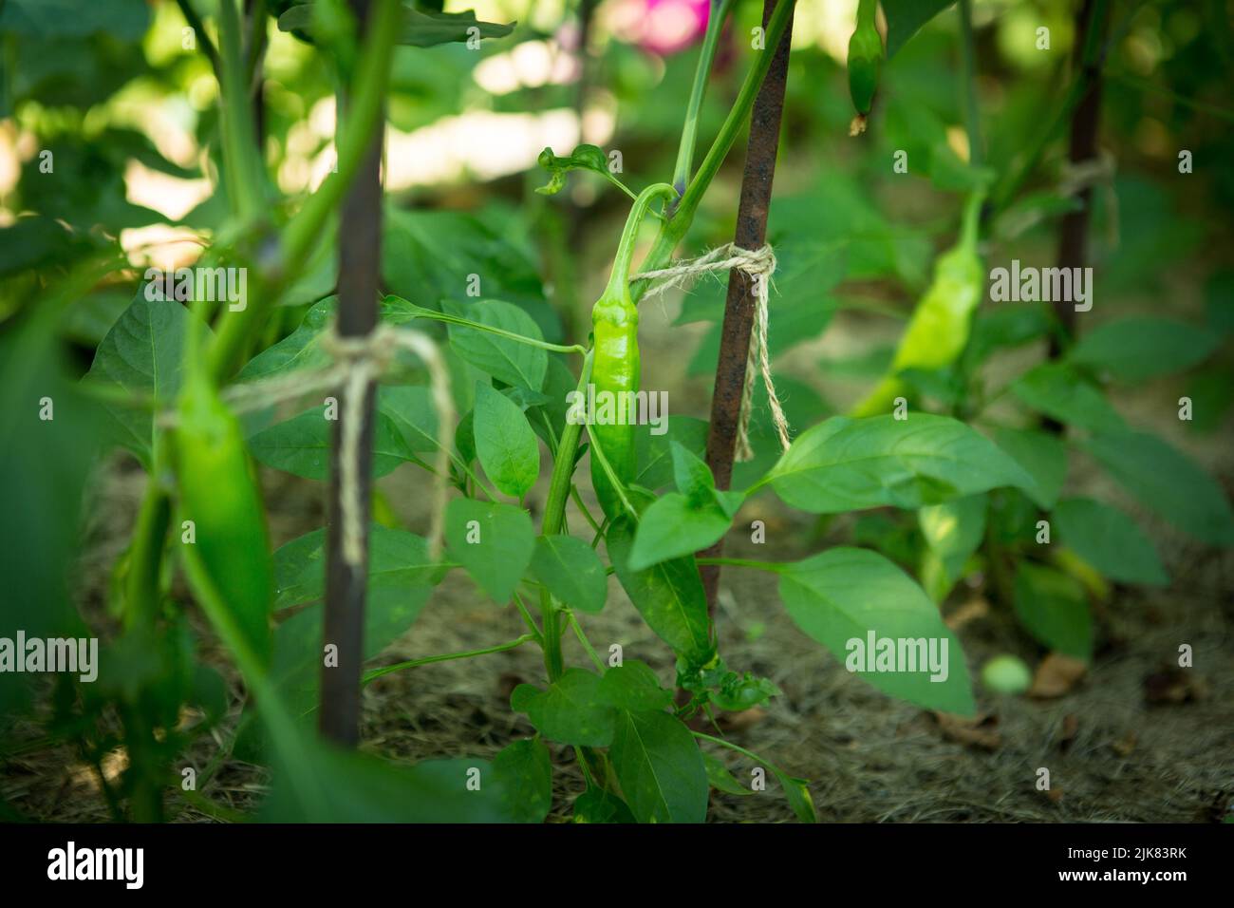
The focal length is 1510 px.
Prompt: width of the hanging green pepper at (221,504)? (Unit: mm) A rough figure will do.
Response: It's about 27 mm across.

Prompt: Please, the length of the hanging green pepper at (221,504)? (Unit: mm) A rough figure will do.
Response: My estimate is 118 mm.

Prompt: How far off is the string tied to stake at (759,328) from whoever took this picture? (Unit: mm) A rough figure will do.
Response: 607 mm, roughly.

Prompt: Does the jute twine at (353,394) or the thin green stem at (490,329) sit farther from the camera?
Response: The thin green stem is deeper.

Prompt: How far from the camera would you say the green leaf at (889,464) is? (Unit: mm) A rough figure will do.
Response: Around 557 mm.

